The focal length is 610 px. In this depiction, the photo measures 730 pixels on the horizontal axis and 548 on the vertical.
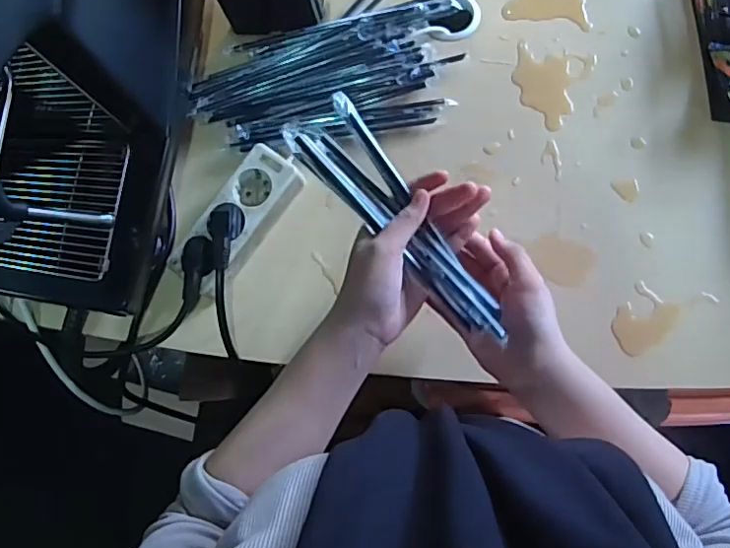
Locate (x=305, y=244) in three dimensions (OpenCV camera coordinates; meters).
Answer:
(-0.057, -0.028, 0.581)

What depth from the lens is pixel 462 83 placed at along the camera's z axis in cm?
58.6

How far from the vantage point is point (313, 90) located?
58.3 centimetres

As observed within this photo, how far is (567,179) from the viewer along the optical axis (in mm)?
564

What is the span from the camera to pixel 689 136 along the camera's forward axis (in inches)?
22.04

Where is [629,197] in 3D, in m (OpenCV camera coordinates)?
(0.262, -0.070, 0.555)

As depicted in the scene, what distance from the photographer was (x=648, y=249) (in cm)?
54.4

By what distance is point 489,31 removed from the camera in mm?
597

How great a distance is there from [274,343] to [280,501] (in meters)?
0.272

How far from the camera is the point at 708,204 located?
1.792 ft

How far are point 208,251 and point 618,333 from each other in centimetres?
38.7

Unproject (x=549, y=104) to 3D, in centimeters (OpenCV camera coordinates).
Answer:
(18.9, -16.9, 58.0)

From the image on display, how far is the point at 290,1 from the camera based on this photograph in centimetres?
56.3

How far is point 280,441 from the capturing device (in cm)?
44.5

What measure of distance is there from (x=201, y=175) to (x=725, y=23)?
61.6cm
